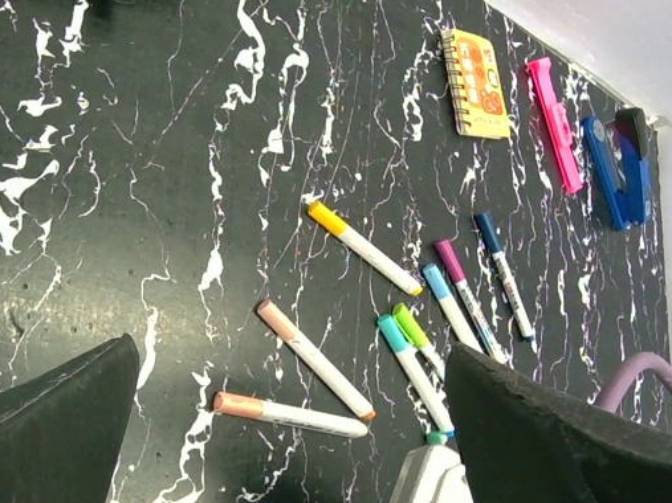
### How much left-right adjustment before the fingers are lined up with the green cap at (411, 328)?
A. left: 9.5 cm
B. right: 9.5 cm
B

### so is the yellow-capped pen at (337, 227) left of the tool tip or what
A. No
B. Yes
A

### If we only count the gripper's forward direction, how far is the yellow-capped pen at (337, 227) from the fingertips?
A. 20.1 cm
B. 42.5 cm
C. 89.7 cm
A

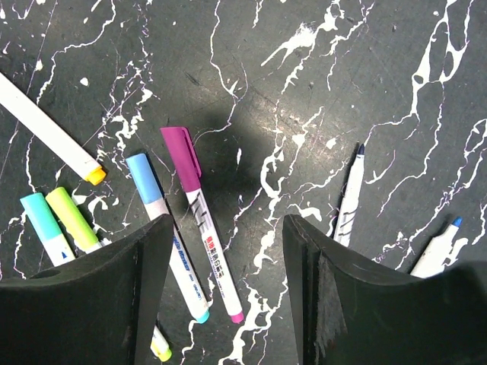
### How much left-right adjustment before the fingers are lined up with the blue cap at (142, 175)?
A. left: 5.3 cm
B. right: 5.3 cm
A

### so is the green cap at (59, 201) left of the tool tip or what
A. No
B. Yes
B

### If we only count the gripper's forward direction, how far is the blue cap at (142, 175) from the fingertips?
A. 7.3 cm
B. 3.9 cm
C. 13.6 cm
B

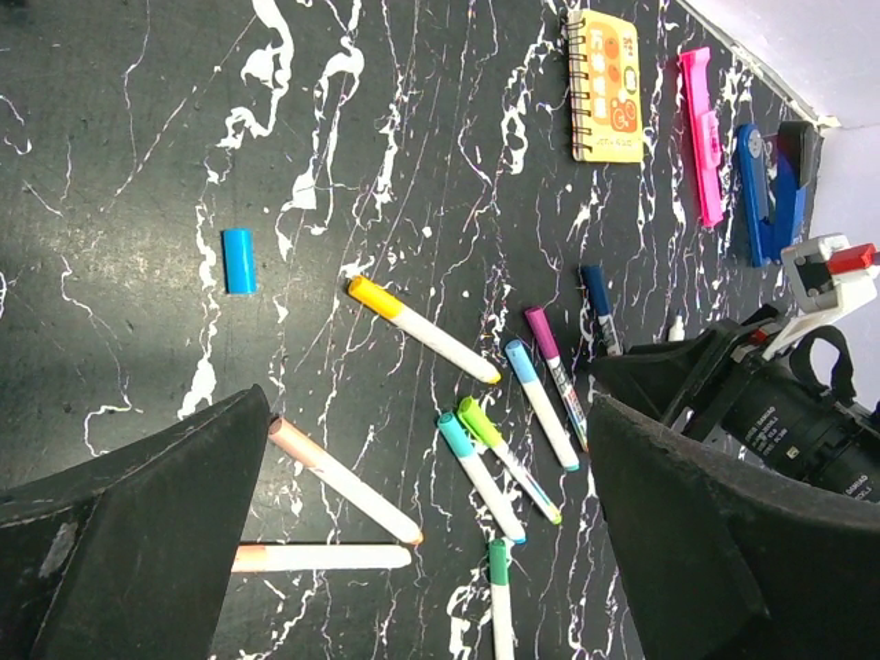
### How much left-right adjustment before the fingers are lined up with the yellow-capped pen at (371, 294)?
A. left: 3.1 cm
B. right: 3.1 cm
A

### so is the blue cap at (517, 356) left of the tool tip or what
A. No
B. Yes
A

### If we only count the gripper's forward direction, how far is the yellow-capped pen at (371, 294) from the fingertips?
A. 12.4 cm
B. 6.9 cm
A

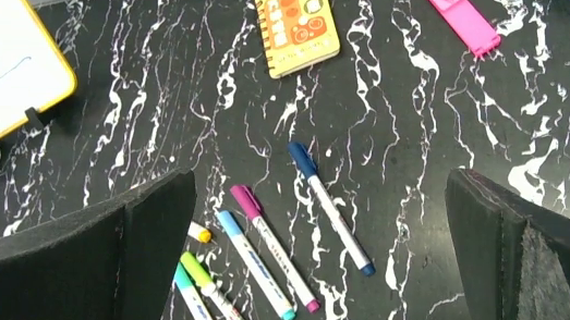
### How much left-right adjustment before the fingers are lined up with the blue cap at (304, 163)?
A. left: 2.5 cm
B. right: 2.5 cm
A

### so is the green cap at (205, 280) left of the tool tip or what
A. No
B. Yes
B

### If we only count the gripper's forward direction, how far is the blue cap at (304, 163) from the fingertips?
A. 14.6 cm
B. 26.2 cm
A

